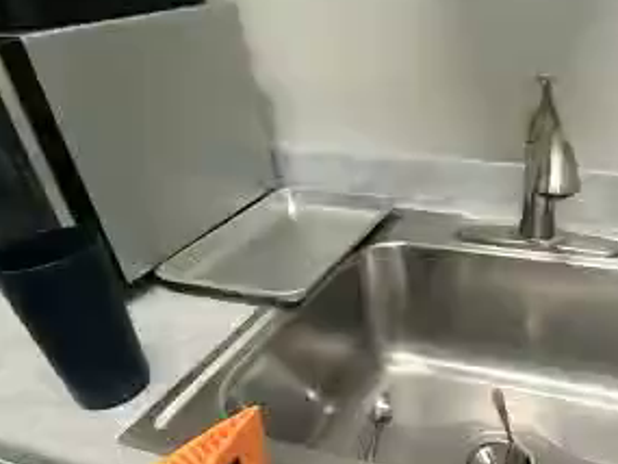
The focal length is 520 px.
the dark cup at (76, 313) depth: 0.536m
nearer to lens (the spoon at (504, 417) / the point at (293, 196)): the spoon at (504, 417)
range the flat metal tray at (278, 241) to the spoon at (504, 417): 0.449m
the steel sink at (562, 330) depth: 0.706m
farthest of the flat metal tray at (278, 241) and the faucet at (549, 168): the flat metal tray
3D dist the faucet at (549, 168) to the steel sink at (562, 330): 0.313m
the point at (291, 196) observed depth: 1.005m
